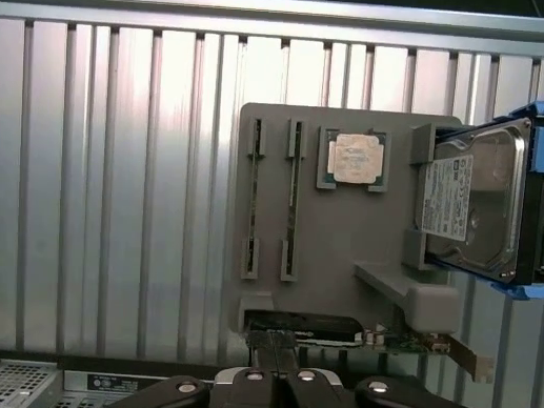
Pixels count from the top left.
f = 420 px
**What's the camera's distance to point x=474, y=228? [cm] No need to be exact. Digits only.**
29

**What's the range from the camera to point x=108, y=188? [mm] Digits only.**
386

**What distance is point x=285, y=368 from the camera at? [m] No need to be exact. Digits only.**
0.12

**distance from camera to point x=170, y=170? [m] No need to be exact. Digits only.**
0.39

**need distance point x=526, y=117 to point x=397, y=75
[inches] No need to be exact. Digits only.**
6

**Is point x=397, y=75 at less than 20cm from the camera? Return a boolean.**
false

